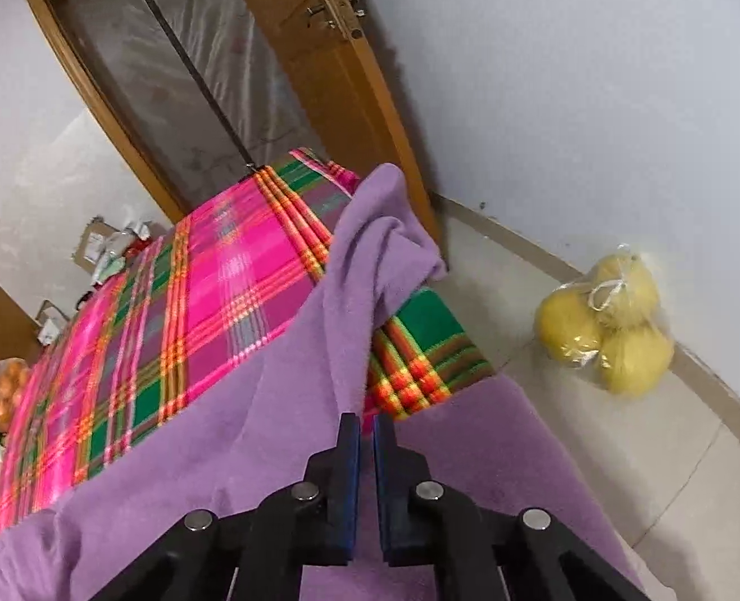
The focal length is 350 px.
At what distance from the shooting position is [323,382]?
150mm

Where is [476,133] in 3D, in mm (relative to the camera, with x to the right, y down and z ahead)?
(316, -502, 912)

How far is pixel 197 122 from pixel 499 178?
1.41 m

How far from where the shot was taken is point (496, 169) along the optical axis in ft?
3.10

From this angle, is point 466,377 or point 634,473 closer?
point 466,377

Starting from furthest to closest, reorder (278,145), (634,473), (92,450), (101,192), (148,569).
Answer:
(278,145) → (101,192) → (634,473) → (92,450) → (148,569)

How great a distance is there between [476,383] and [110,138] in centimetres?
159.1

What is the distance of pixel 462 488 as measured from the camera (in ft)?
0.34

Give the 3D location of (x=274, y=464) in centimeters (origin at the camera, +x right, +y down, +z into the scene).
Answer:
(-4.1, 7.0, 13.3)

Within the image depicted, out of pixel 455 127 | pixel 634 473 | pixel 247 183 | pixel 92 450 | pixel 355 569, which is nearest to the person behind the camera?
pixel 355 569

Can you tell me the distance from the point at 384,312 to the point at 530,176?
33.39 inches

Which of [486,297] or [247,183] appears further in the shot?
[486,297]

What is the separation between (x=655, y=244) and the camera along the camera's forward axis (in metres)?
0.54

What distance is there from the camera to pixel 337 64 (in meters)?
0.81

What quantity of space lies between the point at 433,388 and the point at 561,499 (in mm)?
71

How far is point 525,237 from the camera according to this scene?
102.5 centimetres

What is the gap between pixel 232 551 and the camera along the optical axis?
2.23 inches

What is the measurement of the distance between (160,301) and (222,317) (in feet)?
0.43

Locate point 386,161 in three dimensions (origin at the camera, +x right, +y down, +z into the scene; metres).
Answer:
(0.050, -0.430, 1.004)

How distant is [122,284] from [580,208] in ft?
3.17

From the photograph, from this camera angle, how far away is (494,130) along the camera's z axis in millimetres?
830

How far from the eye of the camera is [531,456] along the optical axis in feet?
0.34

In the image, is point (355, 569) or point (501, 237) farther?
point (501, 237)
